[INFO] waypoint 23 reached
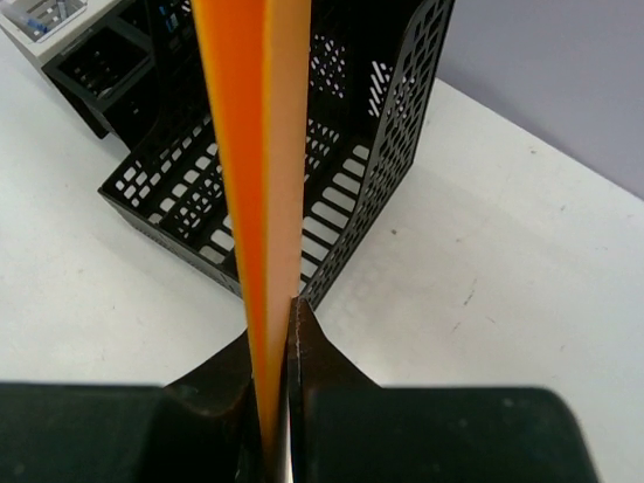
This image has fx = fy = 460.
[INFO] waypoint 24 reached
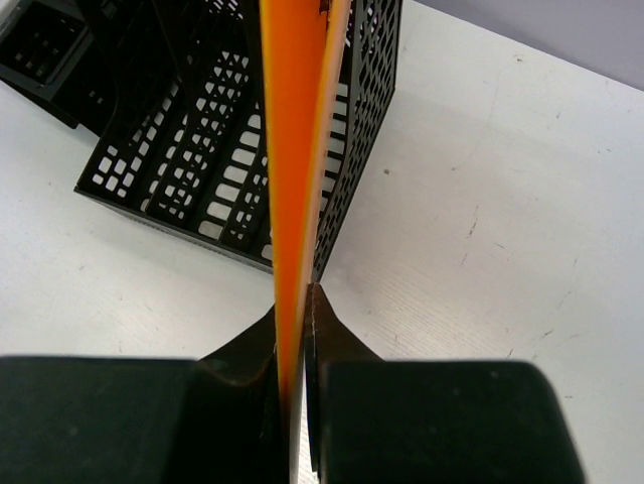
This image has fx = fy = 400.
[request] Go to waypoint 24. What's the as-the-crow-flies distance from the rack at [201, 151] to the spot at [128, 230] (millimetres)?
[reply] Best guess: 129 millimeters.
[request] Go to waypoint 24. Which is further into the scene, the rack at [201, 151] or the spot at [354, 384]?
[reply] The rack at [201, 151] is more distant.
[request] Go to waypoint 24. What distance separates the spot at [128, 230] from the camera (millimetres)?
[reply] It's about 471 millimeters away.
